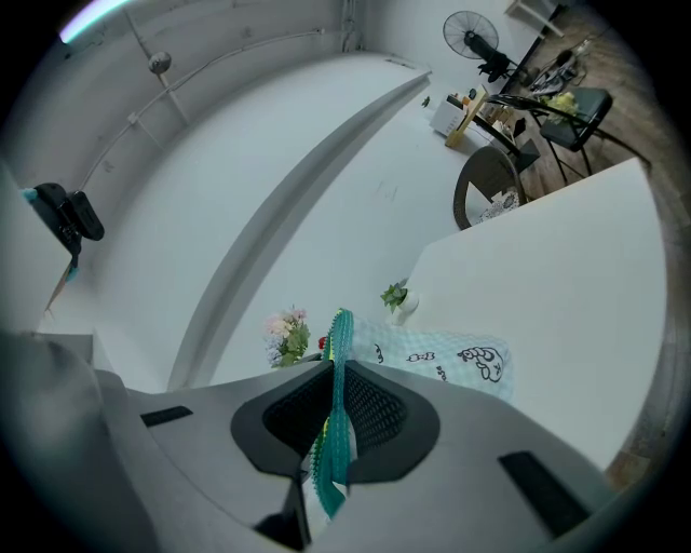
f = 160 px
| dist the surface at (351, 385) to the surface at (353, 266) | 0.736 m. |
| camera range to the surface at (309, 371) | 0.090 m. |
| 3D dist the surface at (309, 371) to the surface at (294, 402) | 0.026 m. |
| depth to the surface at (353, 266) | 0.813 m. |
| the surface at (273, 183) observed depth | 0.708 m. |
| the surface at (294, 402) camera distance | 0.065 m. |
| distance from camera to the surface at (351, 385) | 0.092 m. |
